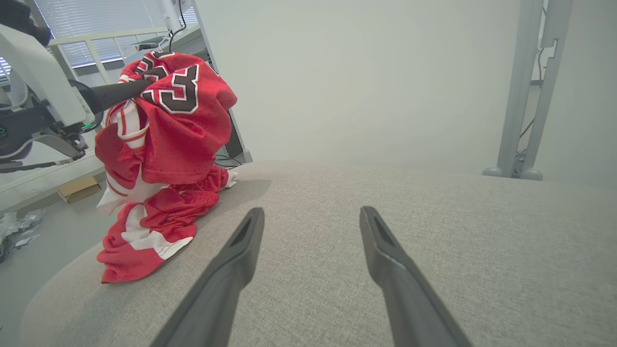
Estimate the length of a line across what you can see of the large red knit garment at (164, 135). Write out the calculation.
Physical span ≈ 26.2 cm
Edges: (153, 269), (171, 53)
Span in the image = √((171 − 153)² + (269 − 53)²) = 217 px
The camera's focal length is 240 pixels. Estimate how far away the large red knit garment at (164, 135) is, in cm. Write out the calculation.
Distance from the camera = focal length × physical span ÷ span in the image = 240 × 26.2 ÷ 217 = 29.0 cm
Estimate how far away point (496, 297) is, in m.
0.158
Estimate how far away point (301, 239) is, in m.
0.255
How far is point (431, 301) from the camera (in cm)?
6.2
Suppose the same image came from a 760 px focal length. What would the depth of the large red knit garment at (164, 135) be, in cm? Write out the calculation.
Distance from the camera = focal length × physical span ÷ span in the image = 760 × 26.2 ÷ 217 = 91.8 cm
